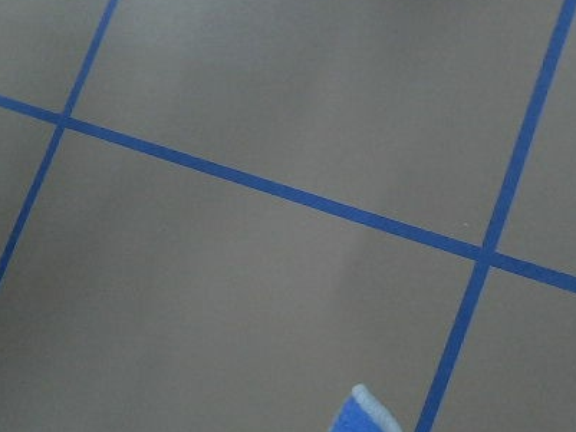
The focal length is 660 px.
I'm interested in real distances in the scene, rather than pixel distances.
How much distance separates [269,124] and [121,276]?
17.5 centimetres

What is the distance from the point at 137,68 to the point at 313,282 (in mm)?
264

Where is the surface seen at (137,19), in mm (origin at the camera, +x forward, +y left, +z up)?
(623, 135, 177)

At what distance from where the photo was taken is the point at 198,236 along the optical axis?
1.770 feet

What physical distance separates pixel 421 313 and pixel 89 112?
35.5 cm

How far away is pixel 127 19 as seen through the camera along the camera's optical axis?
628mm

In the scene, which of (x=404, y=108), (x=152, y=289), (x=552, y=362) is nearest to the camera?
(x=552, y=362)

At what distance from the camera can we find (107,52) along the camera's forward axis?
0.628m

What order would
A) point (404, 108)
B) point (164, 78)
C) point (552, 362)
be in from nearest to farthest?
point (552, 362)
point (404, 108)
point (164, 78)

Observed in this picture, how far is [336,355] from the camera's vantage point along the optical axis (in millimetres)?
468

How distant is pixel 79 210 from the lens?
1.953ft

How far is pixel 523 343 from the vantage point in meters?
0.419

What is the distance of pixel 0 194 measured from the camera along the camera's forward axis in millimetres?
637

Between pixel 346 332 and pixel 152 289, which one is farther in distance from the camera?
pixel 152 289

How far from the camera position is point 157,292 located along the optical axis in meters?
0.543

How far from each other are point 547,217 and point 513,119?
75 mm

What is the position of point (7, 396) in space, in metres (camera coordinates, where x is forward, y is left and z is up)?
(0.577, 0.237, -0.154)

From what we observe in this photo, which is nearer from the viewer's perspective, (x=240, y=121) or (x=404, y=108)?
(x=404, y=108)

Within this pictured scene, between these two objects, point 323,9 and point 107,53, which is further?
point 107,53

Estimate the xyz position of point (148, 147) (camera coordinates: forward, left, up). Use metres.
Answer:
(0.582, 0.118, 0.058)

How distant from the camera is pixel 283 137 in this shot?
53.1 centimetres

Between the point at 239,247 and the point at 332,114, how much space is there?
12.7cm

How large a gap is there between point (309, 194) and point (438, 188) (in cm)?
9.9
